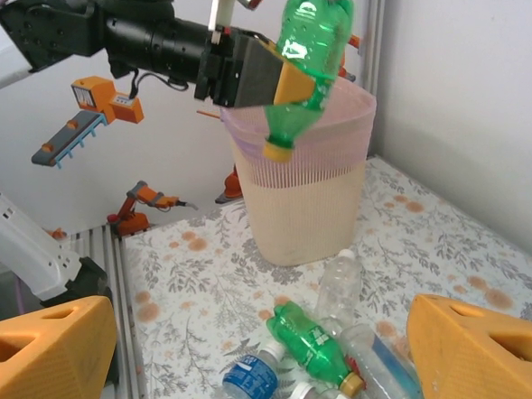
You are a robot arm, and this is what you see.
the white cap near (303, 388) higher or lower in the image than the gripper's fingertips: lower
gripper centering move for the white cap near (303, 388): right by 58 millimetres, down by 374 millimetres
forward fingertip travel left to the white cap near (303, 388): 228 millimetres
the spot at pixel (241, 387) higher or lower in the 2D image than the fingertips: lower
